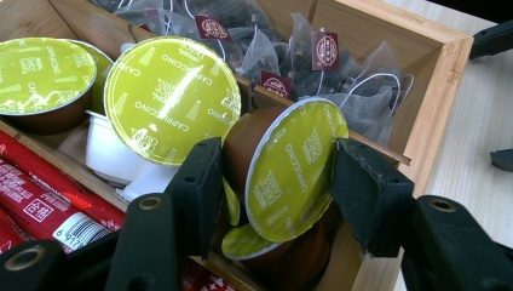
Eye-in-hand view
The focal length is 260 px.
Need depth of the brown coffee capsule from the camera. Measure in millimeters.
roughly 85 mm
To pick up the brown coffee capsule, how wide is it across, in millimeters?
roughly 37 mm
